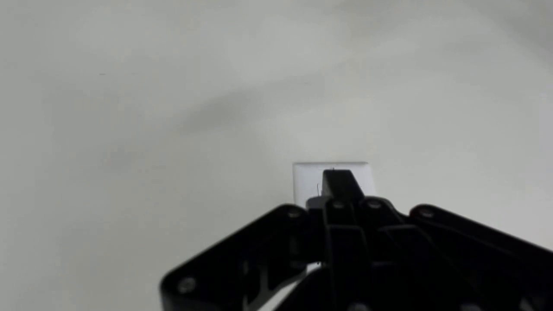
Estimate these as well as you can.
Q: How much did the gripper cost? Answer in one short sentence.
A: I can't tell its price from the photo.
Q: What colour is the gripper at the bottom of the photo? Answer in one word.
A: Black
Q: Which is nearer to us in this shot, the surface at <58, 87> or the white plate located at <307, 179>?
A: the white plate located at <307, 179>
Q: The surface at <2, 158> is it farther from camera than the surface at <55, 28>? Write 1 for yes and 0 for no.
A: 0
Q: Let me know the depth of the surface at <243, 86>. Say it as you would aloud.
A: thirty-six centimetres
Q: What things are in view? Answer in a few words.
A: A gripper, a flat square item, a plain surface
